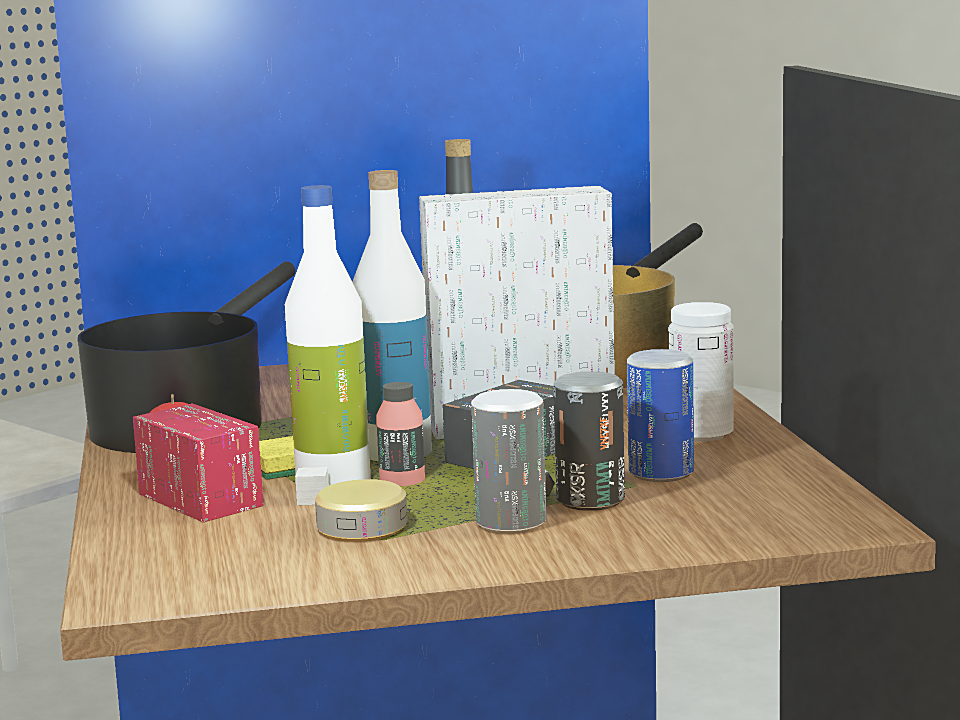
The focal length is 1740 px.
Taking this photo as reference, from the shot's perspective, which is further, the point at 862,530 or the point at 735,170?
the point at 735,170

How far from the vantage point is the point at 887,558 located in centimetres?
153.7

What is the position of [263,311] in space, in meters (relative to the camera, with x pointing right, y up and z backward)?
(-0.292, 0.065, -2.344)

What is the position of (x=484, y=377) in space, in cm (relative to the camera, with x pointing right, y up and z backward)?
(0.5, -1.9, -189.0)

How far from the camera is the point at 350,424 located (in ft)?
5.654

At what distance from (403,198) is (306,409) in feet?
2.245

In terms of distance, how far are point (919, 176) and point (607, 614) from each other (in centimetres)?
90.0

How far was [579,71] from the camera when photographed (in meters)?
2.348

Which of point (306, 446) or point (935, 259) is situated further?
point (935, 259)

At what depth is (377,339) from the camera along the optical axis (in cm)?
179.6

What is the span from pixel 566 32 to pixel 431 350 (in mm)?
647

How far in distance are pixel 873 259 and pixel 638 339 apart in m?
0.293

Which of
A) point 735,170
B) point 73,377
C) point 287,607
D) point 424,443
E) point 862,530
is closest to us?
point 287,607

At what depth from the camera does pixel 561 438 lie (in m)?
1.644

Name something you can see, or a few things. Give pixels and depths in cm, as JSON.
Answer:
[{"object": "can", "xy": [660, 415], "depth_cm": 170.8}]

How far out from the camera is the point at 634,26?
2.347 m

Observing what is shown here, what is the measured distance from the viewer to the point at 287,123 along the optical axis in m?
2.292

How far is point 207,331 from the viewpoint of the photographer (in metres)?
2.048
